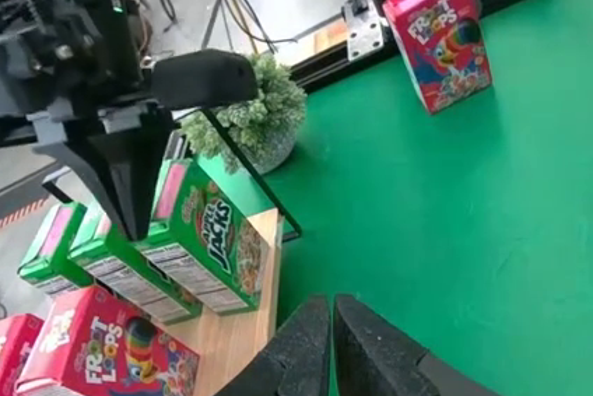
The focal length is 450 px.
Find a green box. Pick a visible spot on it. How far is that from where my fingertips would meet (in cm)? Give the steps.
Where the fingertips would meet: at (331, 313), depth ≈ 11.0 cm
Green box: at (104, 255), depth ≈ 35.1 cm
Ahead = object depth - fingertip depth = 35.1 - 11.0 = 24.1 cm
Right of the fingertips ≈ -15.4 cm
Down from the fingertips ≈ -0.2 cm
Distance = √(ahead² + right² + down²) = √(24.1² + (-15.4)² + (-0.2)²) = 28.6 cm
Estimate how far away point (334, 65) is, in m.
0.632
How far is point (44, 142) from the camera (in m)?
0.267
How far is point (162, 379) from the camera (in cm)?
34.1
